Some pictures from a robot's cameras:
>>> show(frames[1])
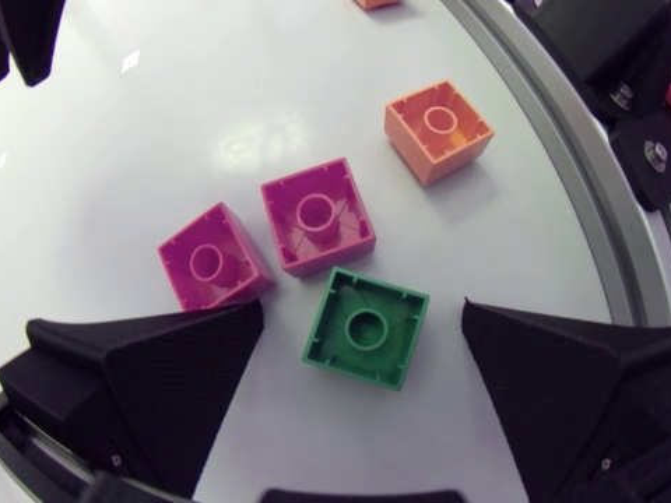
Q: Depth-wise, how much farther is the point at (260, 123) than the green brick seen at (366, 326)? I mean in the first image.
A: by 1.4 in
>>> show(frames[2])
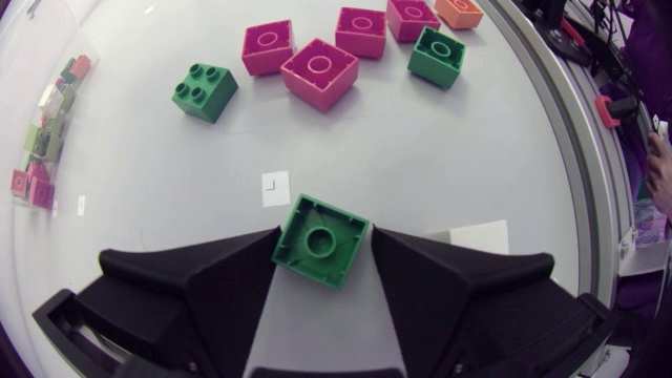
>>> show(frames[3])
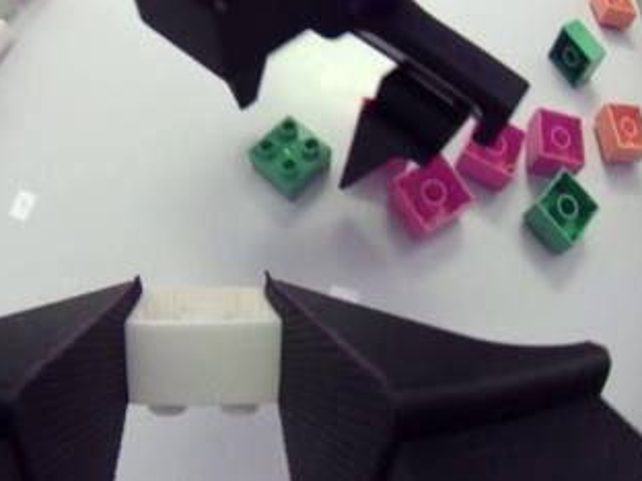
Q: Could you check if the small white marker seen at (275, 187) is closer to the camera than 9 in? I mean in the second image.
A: Yes.
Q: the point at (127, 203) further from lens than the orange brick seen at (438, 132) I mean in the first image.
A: Yes.
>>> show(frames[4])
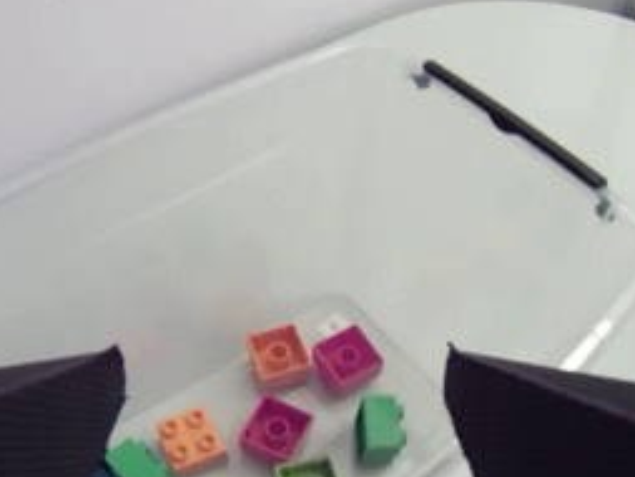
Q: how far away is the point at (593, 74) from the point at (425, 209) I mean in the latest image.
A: About 15.7 in apart.
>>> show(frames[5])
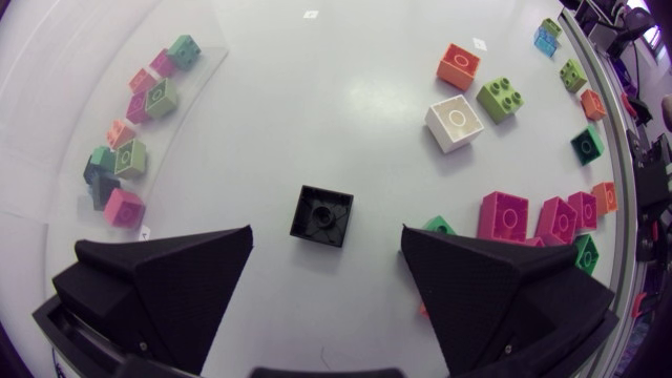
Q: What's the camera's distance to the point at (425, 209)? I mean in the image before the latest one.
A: Its depth is about 20.2 in.
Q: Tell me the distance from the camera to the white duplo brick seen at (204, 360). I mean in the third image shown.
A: The depth is 3.6 in.
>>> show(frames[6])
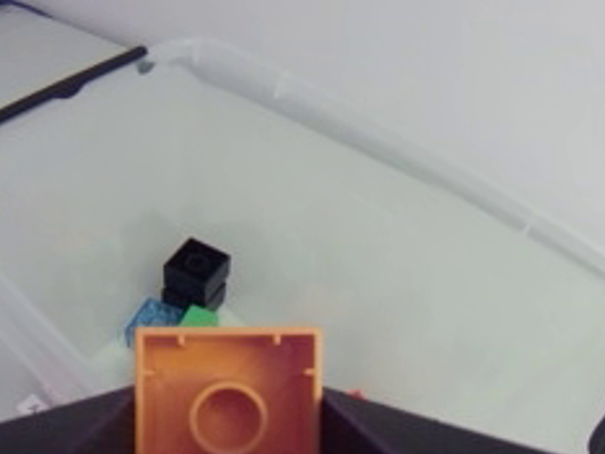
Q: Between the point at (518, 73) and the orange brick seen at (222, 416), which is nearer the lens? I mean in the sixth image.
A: The orange brick seen at (222, 416) sits closer.
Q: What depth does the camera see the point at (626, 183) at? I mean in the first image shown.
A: Close to 3.1 in.
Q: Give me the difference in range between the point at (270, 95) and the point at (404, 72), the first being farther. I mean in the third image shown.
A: It's 4.4 in deeper.
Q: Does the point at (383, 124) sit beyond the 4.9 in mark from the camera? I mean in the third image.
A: Yes.
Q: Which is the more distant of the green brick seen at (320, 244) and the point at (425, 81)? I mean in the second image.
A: The point at (425, 81) is further away.
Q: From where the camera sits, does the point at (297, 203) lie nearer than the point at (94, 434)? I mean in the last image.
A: No.
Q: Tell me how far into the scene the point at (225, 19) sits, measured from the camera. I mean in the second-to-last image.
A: Looks like 10.2 in.
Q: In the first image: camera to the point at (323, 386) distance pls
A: It's 4.4 in away.
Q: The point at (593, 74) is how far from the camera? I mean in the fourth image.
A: I'd estimate 27.7 in.
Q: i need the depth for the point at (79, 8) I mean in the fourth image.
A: Estimated at 17.7 in.
